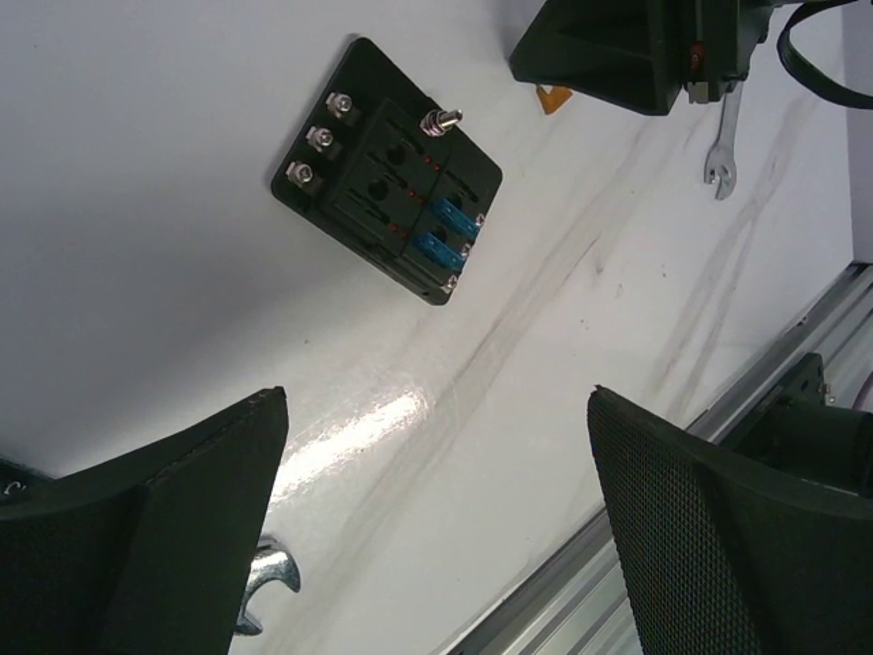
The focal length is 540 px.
1. how far in front of the tool tip is the wrench seen at (719, 167), along the approach
(in cm) No need to be exact. Leave out the unit.
24
2. Q: lateral offset of the wrench seen at (719, 167) from the end effector's fingertips. (in cm) No need to be exact.
right: 20
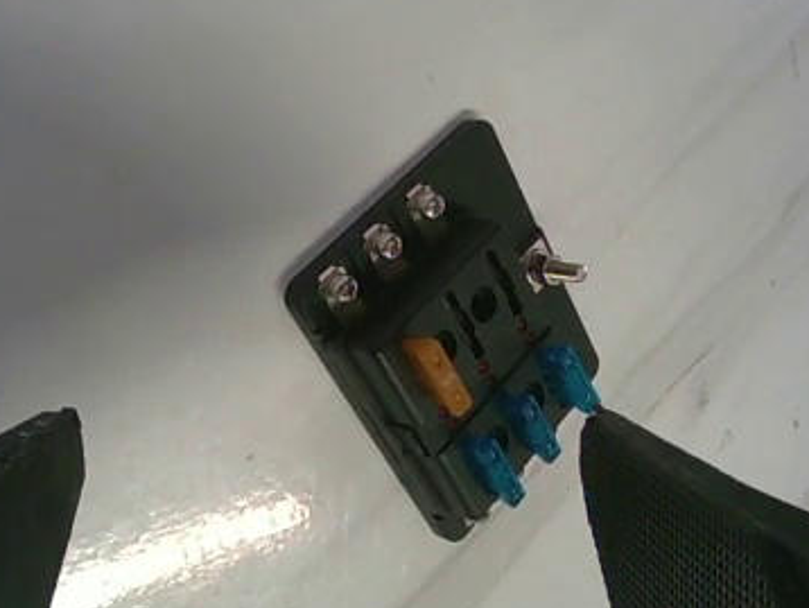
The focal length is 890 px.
3. how far in front of the tool tip is the small orange fuse seen at (432, 367), along the approach
(in cm) No need to be exact. Leave out the unit.
3
4. Q: lateral offset of the blue fuse seen at (489, 459) from the end effector's fingertips. (in cm) No need to be exact.
right: 4
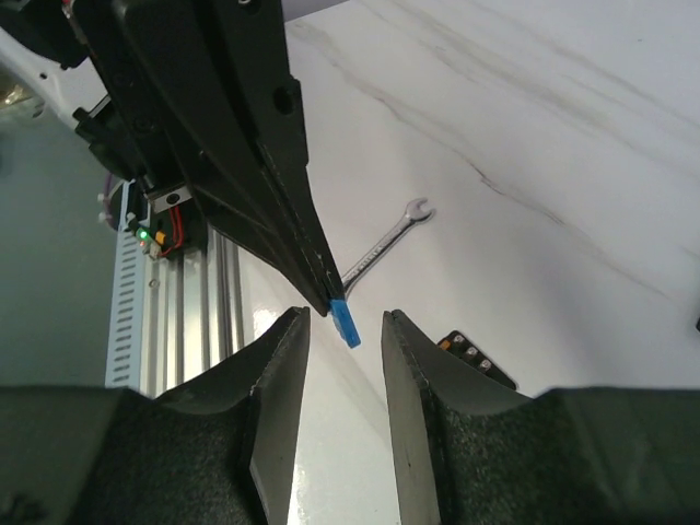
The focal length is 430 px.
5. how far in front of the tool tip is the wrench, along the approach
(in cm) No need to be exact. Leave out the unit.
24
6. Q: lateral offset of the wrench from the end effector's fingertips. (in cm) No need to be exact.
right: 7
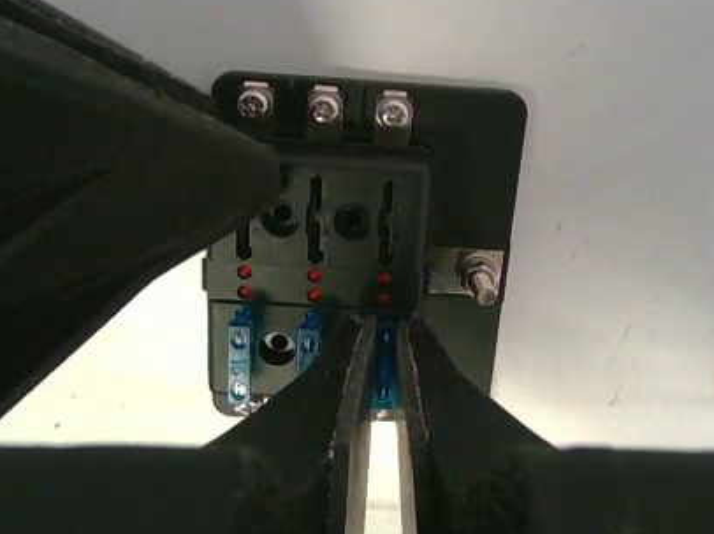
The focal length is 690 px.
7. Q: lateral offset of the blue fuse seen at (241, 327) from the end effector's fingertips. (in cm) No need to be exact.
left: 3
